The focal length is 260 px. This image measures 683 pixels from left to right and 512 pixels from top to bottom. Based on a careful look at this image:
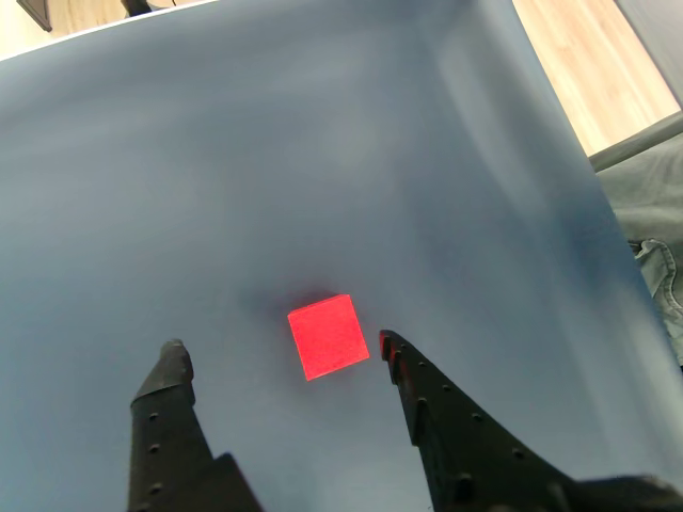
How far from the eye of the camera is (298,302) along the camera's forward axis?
0.173 metres

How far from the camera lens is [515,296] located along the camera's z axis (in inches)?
7.38

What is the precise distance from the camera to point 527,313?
187mm

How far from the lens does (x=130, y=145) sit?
0.566 feet

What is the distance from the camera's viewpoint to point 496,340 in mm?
183

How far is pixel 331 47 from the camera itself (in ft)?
0.625

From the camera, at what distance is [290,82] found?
0.611 feet

